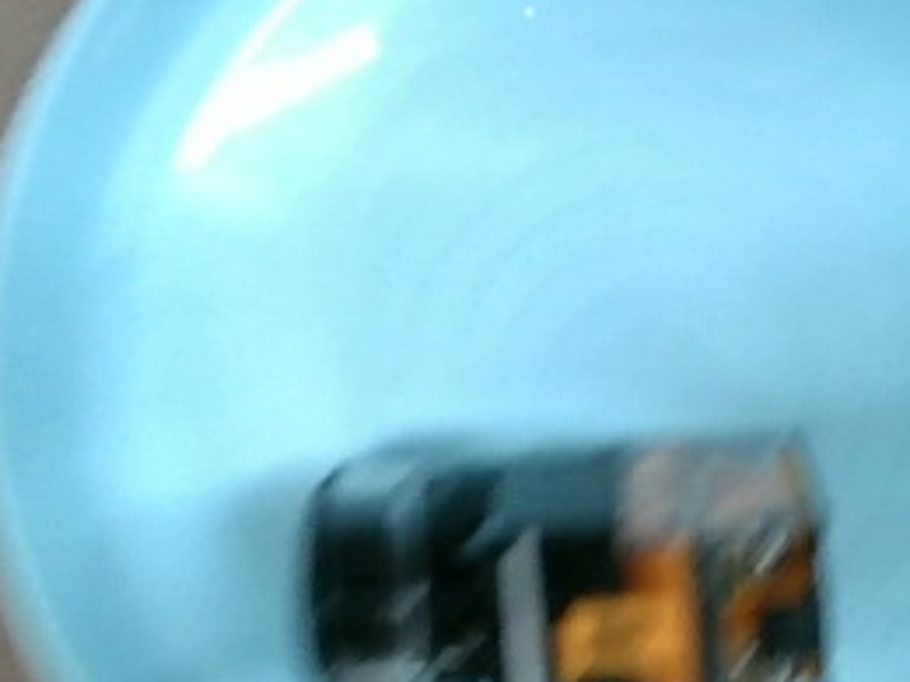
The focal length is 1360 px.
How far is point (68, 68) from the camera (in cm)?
17.7
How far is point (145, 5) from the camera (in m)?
0.178
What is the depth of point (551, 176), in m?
0.188
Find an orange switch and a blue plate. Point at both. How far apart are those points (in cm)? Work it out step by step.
Orange switch: pixel (579, 585), depth ~ 16.7 cm
Blue plate: pixel (803, 1), depth ~ 18.1 cm
Offset in the image plane ~ 8.1 cm
Depth offset = 18.1 - 16.7 = 1.4 cm
Distance = sqrt(offset in the image plane**2 + depth offset**2) = sqrt(8.1**2 + 1.4**2) = 8.2 cm
